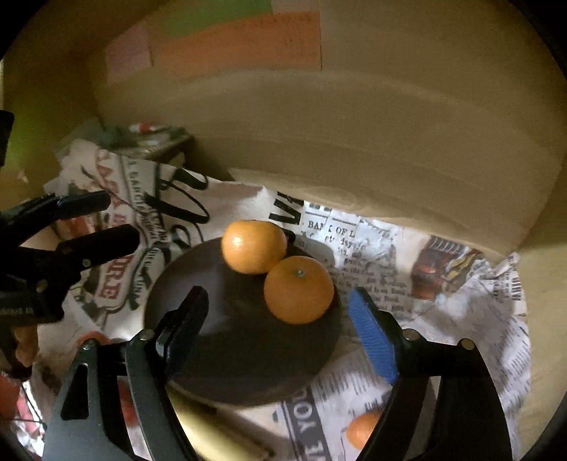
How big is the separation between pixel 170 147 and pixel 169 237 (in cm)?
12.2

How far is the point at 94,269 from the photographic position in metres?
0.25

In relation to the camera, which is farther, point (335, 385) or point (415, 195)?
point (415, 195)

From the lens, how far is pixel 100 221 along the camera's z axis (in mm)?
266

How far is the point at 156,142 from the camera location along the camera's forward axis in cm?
24.3

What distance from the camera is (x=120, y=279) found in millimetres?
239

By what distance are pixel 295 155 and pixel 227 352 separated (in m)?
0.22

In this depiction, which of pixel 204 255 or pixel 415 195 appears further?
pixel 204 255

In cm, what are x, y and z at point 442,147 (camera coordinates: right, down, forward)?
(16.6, -8.8, 16.1)

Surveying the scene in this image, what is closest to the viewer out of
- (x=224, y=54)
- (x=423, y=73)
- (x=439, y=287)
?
(x=423, y=73)

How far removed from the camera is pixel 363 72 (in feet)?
0.49

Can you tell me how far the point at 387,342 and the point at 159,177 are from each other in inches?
9.88

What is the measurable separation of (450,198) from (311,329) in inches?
8.25

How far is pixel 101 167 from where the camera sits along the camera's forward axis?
0.20 meters

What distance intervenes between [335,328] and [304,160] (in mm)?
184

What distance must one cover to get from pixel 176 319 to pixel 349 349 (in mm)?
165

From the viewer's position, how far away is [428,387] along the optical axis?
134 millimetres

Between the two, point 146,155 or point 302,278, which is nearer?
point 302,278

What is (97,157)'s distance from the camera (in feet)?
0.64

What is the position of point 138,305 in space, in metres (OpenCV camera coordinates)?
(-0.167, 0.084, 0.216)

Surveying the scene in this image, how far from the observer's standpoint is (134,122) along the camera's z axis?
0.29m

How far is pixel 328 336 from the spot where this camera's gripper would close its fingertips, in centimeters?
8.4

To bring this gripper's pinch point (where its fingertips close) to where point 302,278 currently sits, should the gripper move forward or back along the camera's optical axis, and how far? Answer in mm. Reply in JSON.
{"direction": "forward", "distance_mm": 53}

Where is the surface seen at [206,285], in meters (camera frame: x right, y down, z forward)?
(-0.078, 0.056, 0.230)

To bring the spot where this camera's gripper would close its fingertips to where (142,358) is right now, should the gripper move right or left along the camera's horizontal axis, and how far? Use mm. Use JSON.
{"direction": "left", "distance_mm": 47}

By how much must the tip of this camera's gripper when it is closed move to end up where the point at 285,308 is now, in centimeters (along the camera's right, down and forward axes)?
(0.6, 2.5, 5.0)

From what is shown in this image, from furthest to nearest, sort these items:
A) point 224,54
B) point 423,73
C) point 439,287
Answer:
point 439,287 > point 224,54 > point 423,73
